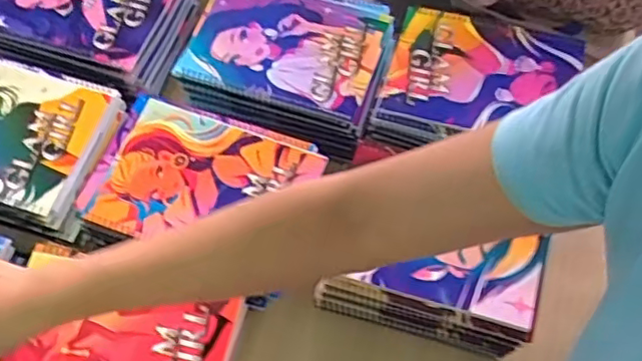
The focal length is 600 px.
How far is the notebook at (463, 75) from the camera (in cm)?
63.8
